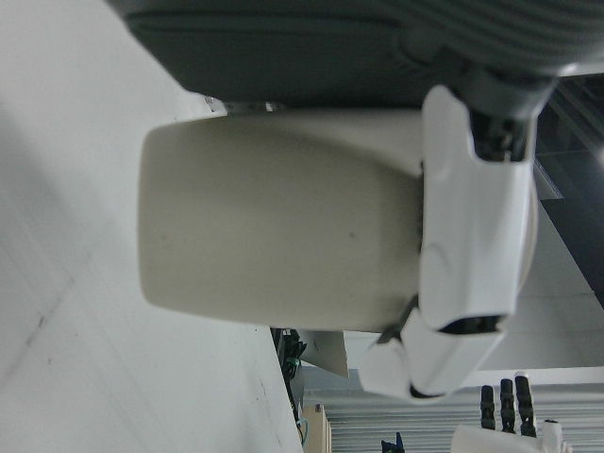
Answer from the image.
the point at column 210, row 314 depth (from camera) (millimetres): 113
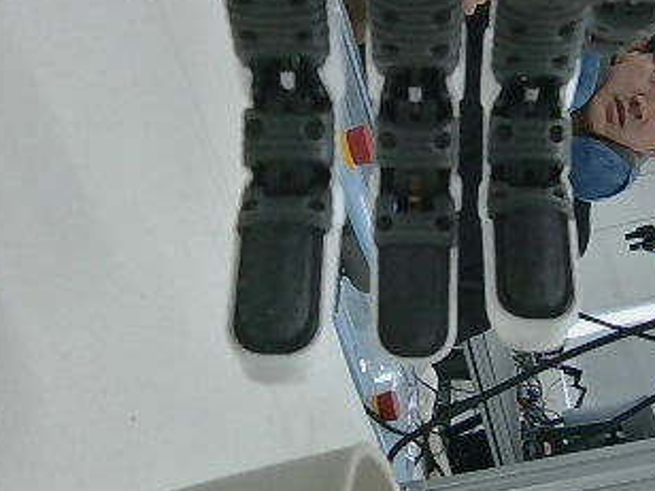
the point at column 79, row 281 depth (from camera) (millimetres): 327
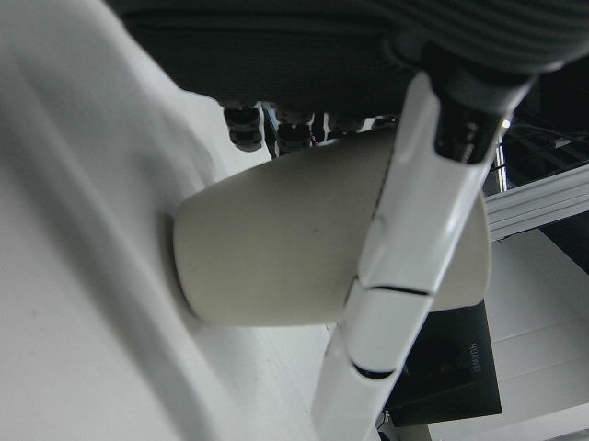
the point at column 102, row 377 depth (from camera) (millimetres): 103
